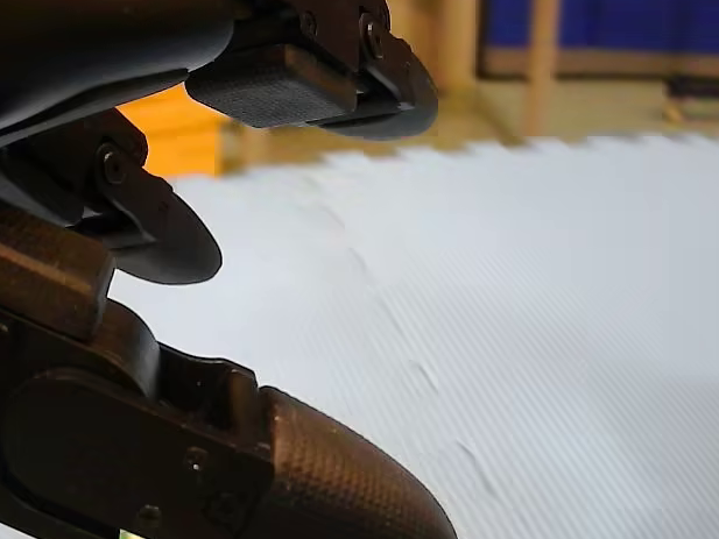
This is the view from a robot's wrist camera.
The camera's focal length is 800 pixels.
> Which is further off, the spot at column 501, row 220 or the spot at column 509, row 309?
the spot at column 501, row 220
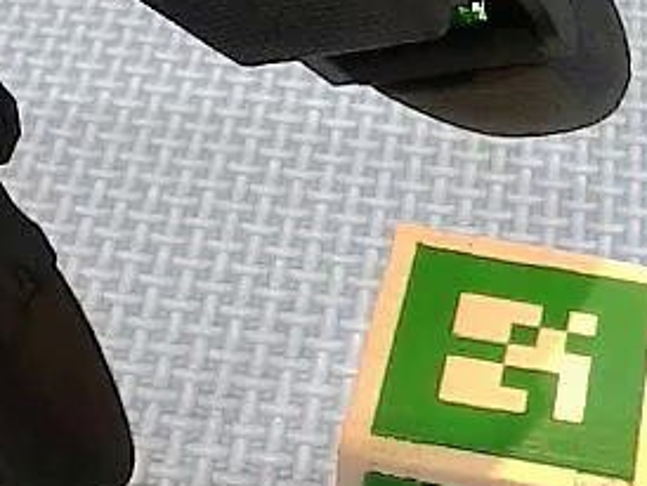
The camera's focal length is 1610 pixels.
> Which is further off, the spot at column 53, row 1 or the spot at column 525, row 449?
the spot at column 53, row 1
